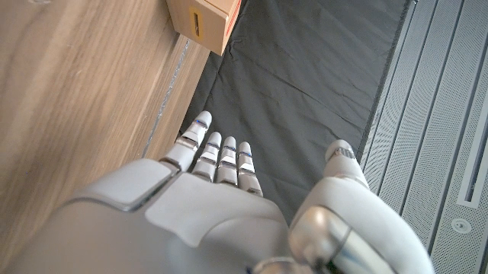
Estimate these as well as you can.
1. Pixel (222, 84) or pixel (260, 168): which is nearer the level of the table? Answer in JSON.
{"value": "pixel (222, 84)"}
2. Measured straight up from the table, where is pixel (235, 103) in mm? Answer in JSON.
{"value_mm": 154}
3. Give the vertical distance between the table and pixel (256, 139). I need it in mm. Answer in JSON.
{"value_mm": 283}
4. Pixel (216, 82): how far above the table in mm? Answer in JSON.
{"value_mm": 58}
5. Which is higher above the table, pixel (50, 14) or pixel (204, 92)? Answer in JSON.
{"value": "pixel (204, 92)"}
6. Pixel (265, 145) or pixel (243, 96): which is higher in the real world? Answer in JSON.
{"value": "pixel (265, 145)"}
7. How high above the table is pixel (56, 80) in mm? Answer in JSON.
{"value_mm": 0}
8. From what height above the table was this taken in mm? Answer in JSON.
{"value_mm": 128}
